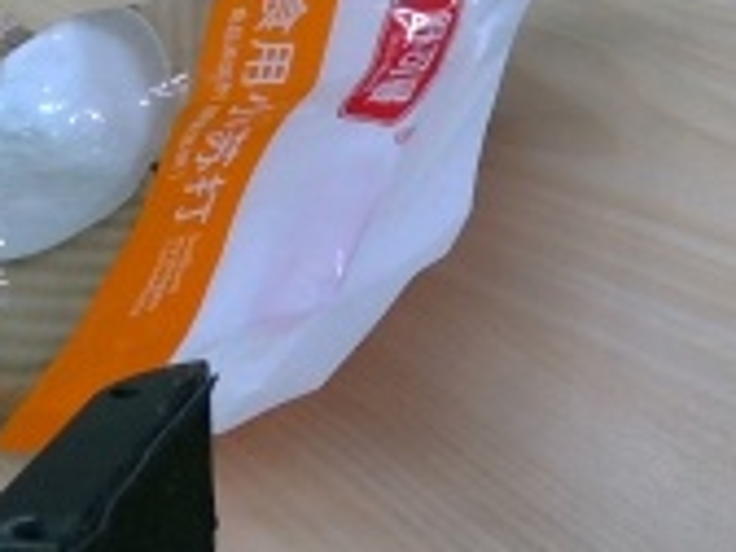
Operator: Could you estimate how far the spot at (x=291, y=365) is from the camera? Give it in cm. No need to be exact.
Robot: 16
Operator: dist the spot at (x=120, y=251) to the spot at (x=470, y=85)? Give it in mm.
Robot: 89
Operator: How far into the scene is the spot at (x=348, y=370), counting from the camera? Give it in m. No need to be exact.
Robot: 0.21
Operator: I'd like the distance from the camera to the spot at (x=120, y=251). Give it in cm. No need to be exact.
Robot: 22
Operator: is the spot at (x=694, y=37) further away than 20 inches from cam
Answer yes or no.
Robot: no
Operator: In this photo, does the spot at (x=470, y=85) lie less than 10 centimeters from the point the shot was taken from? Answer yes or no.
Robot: no
